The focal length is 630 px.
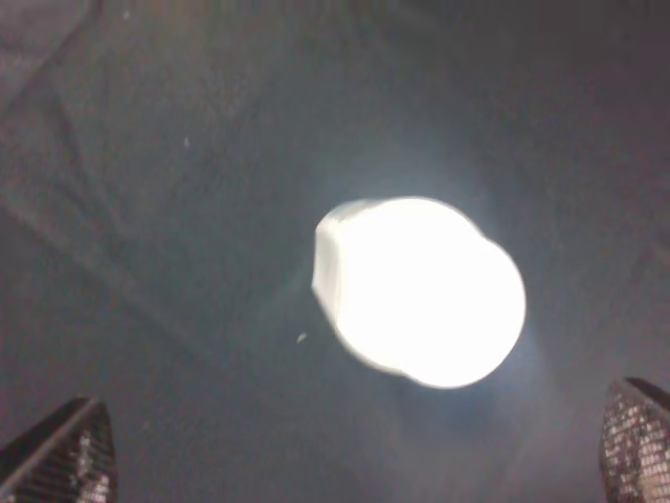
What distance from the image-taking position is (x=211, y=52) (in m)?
0.305

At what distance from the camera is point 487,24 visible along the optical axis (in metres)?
0.327

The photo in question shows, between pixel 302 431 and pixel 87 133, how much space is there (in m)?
0.180

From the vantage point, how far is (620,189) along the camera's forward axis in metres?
0.346

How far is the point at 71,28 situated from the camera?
0.293 meters

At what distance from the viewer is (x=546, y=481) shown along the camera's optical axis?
1.153 feet

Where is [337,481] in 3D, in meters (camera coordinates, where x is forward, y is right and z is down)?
(0.331, 0.003, 0.118)

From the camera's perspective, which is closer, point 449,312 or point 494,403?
point 449,312

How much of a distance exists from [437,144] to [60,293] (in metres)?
0.200

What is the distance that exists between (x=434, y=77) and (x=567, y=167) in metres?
0.087

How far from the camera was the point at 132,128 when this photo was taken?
0.301 meters

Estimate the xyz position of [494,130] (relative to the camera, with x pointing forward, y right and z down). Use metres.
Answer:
(0.332, 0.085, -0.065)

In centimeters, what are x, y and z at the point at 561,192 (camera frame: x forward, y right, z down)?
(34.1, 12.3, -3.4)

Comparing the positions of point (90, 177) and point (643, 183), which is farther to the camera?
point (643, 183)

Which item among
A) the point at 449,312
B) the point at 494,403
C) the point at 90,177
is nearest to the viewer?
the point at 449,312

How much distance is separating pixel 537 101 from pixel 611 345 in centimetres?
14.0

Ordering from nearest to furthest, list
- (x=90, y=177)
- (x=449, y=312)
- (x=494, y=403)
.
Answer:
(x=449, y=312) → (x=90, y=177) → (x=494, y=403)

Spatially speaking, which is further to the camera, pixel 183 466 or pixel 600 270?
pixel 600 270

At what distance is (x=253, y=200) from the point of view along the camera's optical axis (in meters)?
0.313

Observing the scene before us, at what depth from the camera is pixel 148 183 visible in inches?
11.97

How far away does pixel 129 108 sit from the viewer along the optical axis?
0.300 meters

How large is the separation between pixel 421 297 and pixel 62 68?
21.3cm

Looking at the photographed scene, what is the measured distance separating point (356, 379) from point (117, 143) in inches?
6.56
